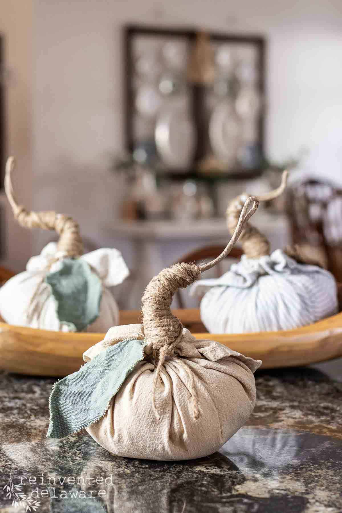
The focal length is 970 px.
- distance camera the tan fabric pumpkin at (175, 401)
(Unit: millimetres) Answer in JSON.
- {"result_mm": 805}
- what's the real distance the tan fabric pumpkin at (175, 401) to the white fabric pumpkin at (266, 295)
(Unit: millimetres) Answer in JSON.
- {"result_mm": 190}
- How far off is the spot at (88, 320) from whoever took this picture? (Unit: millimetres) Answer in JSON.
- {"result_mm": 946}
- Is it the case that the spot at (200, 363) lies farther from the camera than the spot at (263, 325)? Answer in JSON.
- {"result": false}
- From the spot at (263, 325), how far is the spot at (88, 320)? (Unit: millimetres) Answer in JSON.
- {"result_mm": 171}
